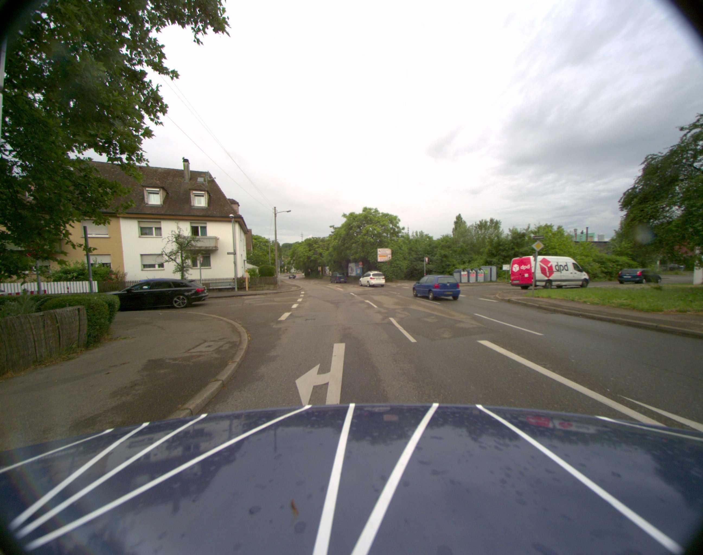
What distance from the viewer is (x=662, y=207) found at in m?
9.53

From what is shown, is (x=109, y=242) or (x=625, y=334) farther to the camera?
(x=109, y=242)

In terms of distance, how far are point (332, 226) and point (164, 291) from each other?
4123 centimetres

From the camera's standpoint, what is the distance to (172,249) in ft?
72.1

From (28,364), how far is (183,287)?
9.21 meters

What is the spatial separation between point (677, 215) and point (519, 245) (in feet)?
87.2

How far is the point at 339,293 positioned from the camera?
1995 centimetres

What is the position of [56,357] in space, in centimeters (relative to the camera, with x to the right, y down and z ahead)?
(-518, 135, 432)

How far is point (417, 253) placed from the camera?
1741 inches

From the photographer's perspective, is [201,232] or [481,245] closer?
[201,232]

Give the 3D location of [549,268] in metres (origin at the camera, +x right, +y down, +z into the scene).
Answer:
(14.72, -0.86, 18.51)

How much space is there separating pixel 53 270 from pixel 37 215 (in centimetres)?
128

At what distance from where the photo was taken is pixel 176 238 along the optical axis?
1886 cm

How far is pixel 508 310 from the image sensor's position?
10.6 meters

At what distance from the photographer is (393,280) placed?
33755mm

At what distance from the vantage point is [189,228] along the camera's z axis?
22.4 m

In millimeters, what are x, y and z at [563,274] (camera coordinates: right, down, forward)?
(16240, -450, 19023)

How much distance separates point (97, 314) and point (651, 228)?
19.7 metres

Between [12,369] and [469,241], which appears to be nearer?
[12,369]

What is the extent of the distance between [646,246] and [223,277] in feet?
93.3

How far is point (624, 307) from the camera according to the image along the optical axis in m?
8.78

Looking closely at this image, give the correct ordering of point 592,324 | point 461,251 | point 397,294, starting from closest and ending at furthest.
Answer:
point 592,324, point 397,294, point 461,251

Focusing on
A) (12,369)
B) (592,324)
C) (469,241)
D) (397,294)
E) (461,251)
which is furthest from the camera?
(469,241)
